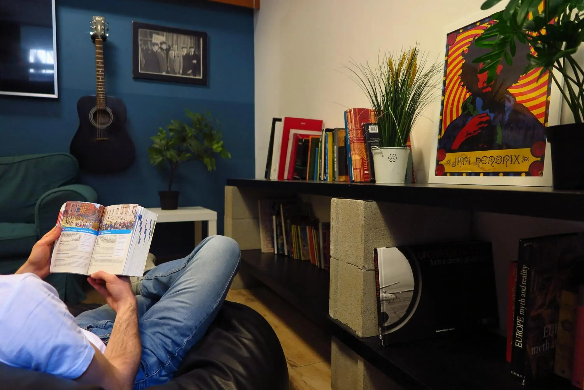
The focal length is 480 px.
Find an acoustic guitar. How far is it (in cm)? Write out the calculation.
Position in the image: (102, 120)
Endpoints: (96, 16), (104, 172)
Size in the image = sqrt((104 - 96)^2 + (172 - 16)^2) = 156 px
True size ≈ 90.4 cm
Depth = focal length * true size / size in the image = 480 * 90.4 / 156 = 278.2 cm
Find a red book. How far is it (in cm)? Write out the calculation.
Position in the image: (510, 307)
Endpoints: (508, 361), (513, 262)
Size in the image = sqrt((513 - 508)^2 + (361 - 262)^2) = 99 px
True size ≈ 25.2 cm
Depth = focal length * true size / size in the image = 480 * 25.2 / 99 = 122.2 cm
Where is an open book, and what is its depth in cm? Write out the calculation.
Position in the image: (103, 239)
Endpoints: (55, 244), (153, 232)
Size in the image = sqrt((153 - 55)^2 + (244 - 232)^2) = 99 px
True size ≈ 26.7 cm
Depth = focal length * true size / size in the image = 480 * 26.7 / 99 = 129.5 cm
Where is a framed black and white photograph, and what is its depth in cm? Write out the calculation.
Position in the image: (169, 54)
Endpoints: (132, 44), (206, 64)
Size in the image = sqrt((206 - 132)^2 + (64 - 44)^2) = 77 px
True size ≈ 49.0 cm
Depth = focal length * true size / size in the image = 480 * 49.0 / 77 = 305.5 cm
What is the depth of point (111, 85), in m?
2.885
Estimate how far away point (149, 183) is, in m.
3.005
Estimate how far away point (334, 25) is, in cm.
231.7
